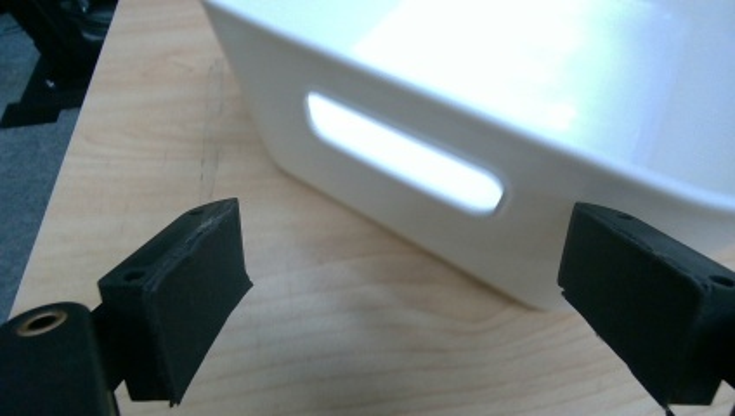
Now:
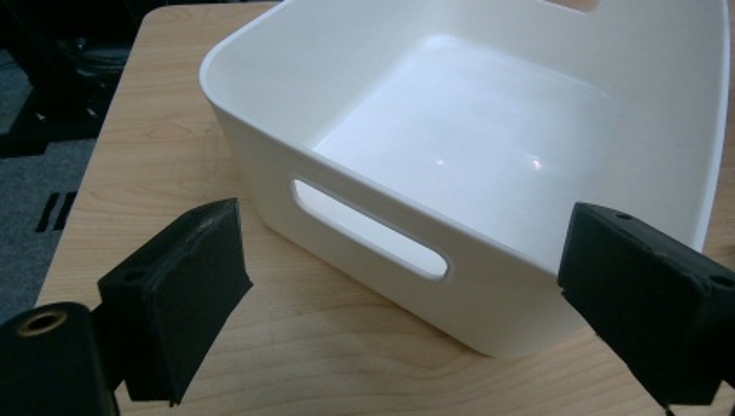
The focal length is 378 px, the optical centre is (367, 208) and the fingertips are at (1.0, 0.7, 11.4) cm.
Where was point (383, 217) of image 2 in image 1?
[425, 131]
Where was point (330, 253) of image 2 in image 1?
[352, 194]
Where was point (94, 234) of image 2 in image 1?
[90, 181]
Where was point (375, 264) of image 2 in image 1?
[406, 202]
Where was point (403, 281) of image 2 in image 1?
[439, 221]
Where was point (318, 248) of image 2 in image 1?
[337, 189]
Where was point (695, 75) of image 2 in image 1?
out of view
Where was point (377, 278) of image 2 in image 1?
[407, 220]
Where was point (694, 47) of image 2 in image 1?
out of view
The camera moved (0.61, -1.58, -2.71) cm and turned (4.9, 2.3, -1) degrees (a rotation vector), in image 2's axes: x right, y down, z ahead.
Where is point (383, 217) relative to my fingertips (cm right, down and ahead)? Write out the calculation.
Match in image 1: (425, 131)
Lens distortion: small
Without the rotation = (425, 131) rotated by (-4.9, -2.3, 1) degrees = (410, 165)
Shift in y = 165 - 217 = -52 px
Pixels from centre = 165 - 208 = -43 px
Depth = (focal length * move down - pixels from centre * move ahead) / shift = (378 * (-1.58) - (-43) * (-2.71)) / (-52) = (-597.24 - 116.53) / (-52) = -713.77 / (-52) = 13.7 cm
Right of the camera = (x - centre x) * depth / focal length = (383 - 367) * 13.7 / 378 = 0.6 cm
Down from the camera = (y - centre y) * depth / focal length = (217 - 208) * 13.7 / 378 = 0.3 cm
From the fingertips = (right, down, depth) - fingertips = (0.6, 0.3, 13.7) - (1.0, 0.7, 11.4) = (-0.4, -0.4, 2.3) cm
Between the fingers? no
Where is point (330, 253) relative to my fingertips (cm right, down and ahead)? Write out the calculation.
Match in image 1: (352, 194)
Lens distortion: small
Without the rotation = (352, 194) rotated by (-4.9, -2.3, 1) degrees = (337, 226)
Shift in y = 226 - 253 = -27 px
Pixels from centre = 226 - 208 = 18 px
Depth = (focal length * move down - pixels from centre * move ahead) / shift = (378 * (-1.58) - 18 * (-2.71)) / (-27) = (-597.24 - (-48.78)) / (-27) = -548.46 / (-27) = 20.3 cm
Right of the camera = (x - centre x) * depth / focal length = (330 - 367) * 20.3 / 378 = -2.0 cm
Down from the camera = (y - centre y) * depth / focal length = (253 - 208) * 20.3 / 378 = 2.4 cm
From the fingertips = (right, down, depth) - fingertips = (-2.0, 2.4, 20.3) - (1.0, 0.7, 11.4) = (-3.0, 1.7, 8.9) cm
Between the fingers? no
